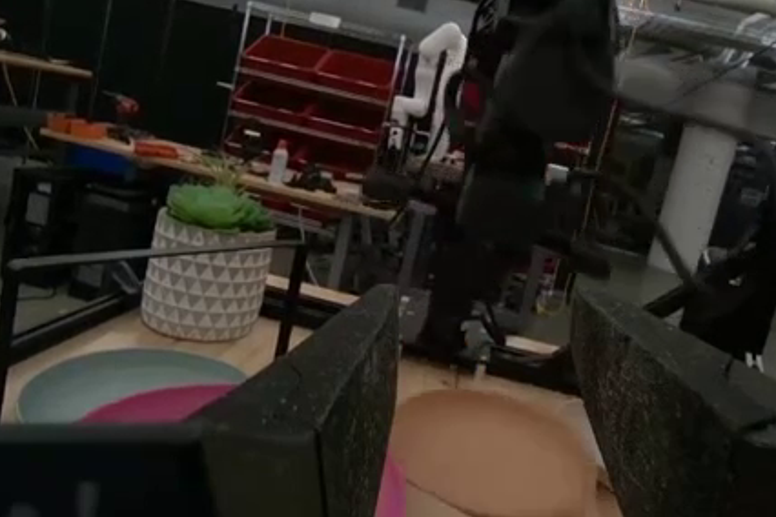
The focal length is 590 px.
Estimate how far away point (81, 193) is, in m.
2.673
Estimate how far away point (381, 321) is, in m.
0.088
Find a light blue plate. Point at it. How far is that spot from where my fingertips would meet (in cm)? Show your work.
Where the fingertips would meet: pixel (494, 316), depth ≈ 11.0 cm
Light blue plate: pixel (104, 377), depth ≈ 49.8 cm
Forward = object depth - fingertip depth = 49.8 - 11.0 = 38.8 cm
Right of the fingertips ≈ -29.6 cm
Down from the fingertips ≈ 12.1 cm
Total distance = √(forward² + right² + down²) = √(38.8² + (-29.6)² + 12.1²) = 50.3 cm
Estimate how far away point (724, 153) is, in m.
4.641
